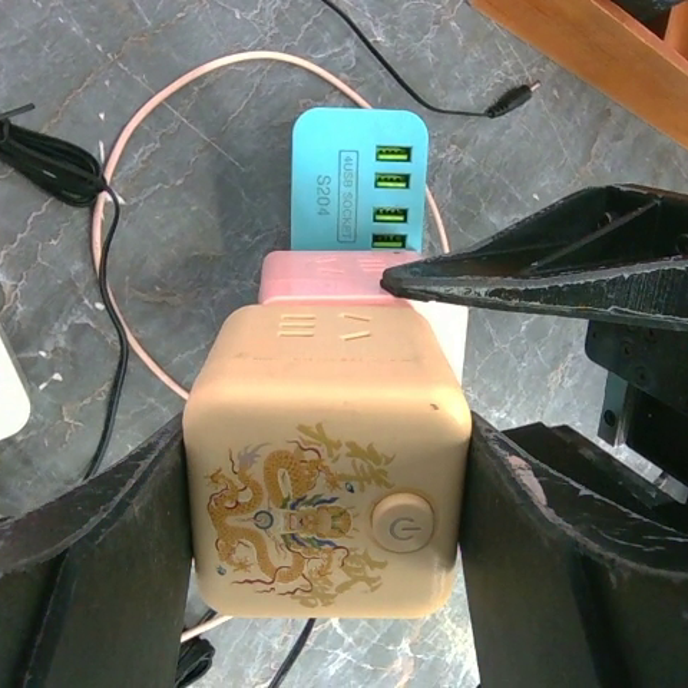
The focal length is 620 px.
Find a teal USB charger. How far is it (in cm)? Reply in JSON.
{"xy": [357, 146], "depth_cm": 21.7}
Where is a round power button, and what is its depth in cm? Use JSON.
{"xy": [403, 516], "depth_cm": 12.3}
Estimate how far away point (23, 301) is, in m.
0.23
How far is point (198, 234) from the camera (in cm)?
25.6
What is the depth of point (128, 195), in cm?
24.1
